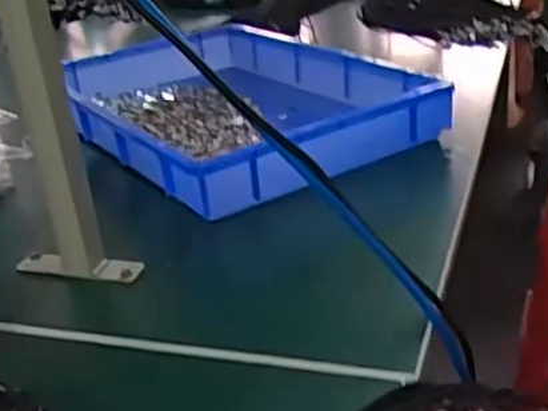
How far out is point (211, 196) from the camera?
792 millimetres

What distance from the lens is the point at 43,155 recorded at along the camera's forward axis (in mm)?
669

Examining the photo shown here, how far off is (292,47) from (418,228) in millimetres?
401

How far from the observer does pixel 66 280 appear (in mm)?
749

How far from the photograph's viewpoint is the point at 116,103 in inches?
45.88

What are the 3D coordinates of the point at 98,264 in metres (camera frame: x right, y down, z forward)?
(-0.166, 0.056, 0.728)

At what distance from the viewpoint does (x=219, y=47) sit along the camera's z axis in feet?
4.315

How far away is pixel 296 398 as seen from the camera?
0.880m

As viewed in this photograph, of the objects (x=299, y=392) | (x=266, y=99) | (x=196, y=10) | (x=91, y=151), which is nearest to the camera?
(x=299, y=392)

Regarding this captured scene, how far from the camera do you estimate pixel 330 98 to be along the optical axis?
1111mm

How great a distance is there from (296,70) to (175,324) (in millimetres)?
550

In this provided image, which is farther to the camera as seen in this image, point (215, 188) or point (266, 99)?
point (266, 99)

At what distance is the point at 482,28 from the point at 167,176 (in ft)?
2.527

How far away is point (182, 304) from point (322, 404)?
0.218m

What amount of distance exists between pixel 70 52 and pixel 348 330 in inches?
62.57

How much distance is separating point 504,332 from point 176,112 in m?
1.297

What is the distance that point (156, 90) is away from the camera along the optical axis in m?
1.232

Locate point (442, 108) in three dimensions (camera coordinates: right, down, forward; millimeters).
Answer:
(206, -118, 937)

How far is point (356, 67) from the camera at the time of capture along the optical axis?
42.14 inches

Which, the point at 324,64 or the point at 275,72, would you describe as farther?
the point at 275,72

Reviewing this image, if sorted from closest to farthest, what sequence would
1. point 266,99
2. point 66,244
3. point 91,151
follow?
point 66,244 → point 91,151 → point 266,99

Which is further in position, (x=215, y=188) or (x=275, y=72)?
(x=275, y=72)

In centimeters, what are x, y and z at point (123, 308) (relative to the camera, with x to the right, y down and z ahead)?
(-14.7, 10.1, 75.5)
